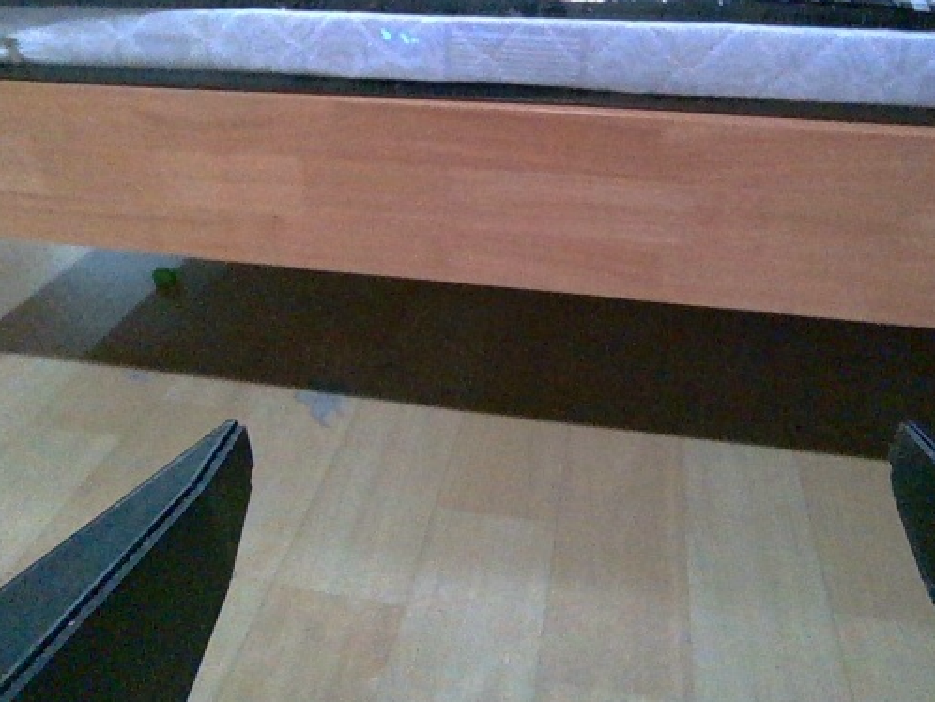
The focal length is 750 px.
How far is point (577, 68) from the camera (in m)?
0.598
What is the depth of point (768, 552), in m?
0.730
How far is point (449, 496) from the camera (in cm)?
80.1
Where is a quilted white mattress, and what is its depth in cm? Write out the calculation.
Location: (894, 68)
Edges: (504, 83), (506, 19)
Size in the image = √((506 - 504)² + (83 - 19)²) = 64 px
Physical size ≈ 5.0 cm
Depth = focal length · physical size / size in the image = 750 · 5.0 / 64 = 58.6 cm
